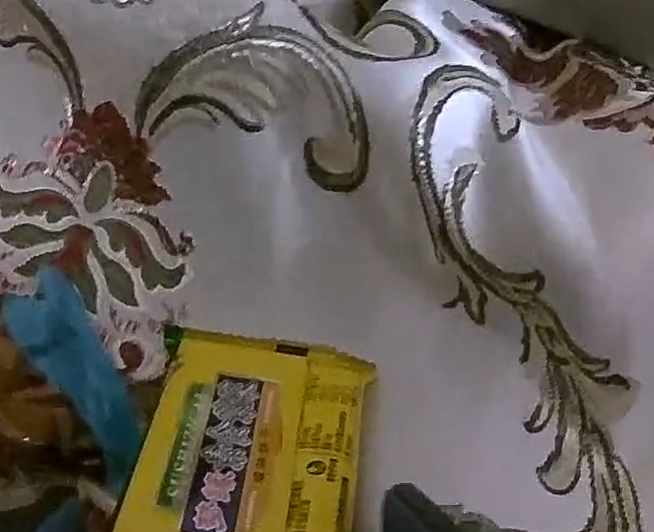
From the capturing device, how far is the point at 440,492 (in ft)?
0.62

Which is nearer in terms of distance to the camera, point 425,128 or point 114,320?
point 425,128

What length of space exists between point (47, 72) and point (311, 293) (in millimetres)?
109

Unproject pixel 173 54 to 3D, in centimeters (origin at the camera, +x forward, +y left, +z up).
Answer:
(19.7, 4.1, 5.8)

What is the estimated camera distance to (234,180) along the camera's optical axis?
0.685 ft

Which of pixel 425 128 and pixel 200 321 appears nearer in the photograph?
pixel 425 128

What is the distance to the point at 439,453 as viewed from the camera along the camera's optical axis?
195 millimetres

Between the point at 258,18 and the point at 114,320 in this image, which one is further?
the point at 114,320

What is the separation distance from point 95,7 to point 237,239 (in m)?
0.08

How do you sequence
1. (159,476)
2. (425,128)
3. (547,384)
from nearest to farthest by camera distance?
(159,476), (425,128), (547,384)

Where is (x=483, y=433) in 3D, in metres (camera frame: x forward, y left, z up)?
(0.201, -0.044, -0.045)

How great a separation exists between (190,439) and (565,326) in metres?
0.10

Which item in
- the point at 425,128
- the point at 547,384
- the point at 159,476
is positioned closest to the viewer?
the point at 159,476

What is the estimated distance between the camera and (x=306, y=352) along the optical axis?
7.98 inches

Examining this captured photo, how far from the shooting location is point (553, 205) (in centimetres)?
19.1

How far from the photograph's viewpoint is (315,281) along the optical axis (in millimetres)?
213

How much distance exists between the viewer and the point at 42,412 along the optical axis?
17.2 centimetres

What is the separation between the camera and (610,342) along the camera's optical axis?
195mm

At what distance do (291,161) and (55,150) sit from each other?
0.255ft

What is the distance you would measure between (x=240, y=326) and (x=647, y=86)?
16.4cm

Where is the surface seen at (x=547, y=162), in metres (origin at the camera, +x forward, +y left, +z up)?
(0.195, -0.060, 0.028)

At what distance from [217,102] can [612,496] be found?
6.07 inches

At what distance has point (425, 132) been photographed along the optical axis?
0.19m
